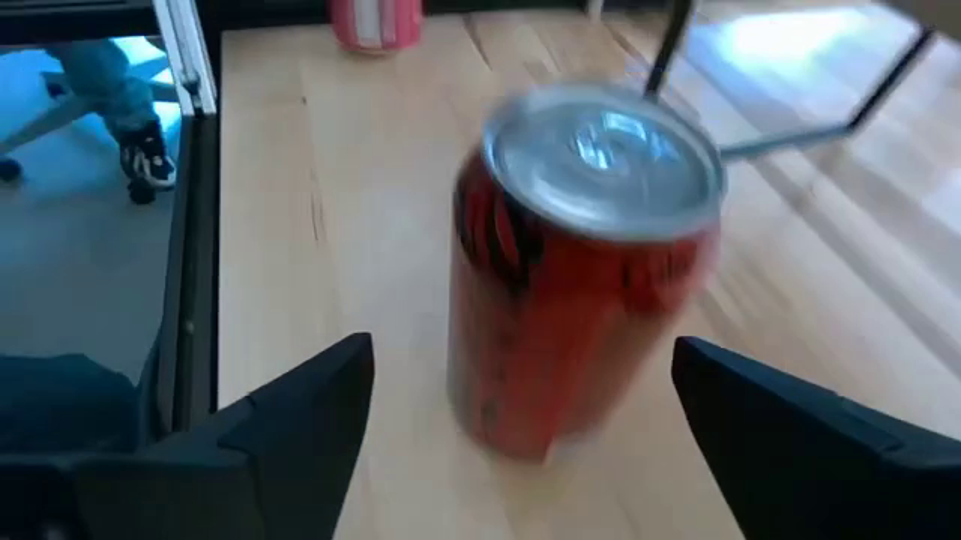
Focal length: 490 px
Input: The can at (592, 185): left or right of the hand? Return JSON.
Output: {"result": "right"}
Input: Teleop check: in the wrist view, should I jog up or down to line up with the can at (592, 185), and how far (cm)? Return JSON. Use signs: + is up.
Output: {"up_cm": 4}
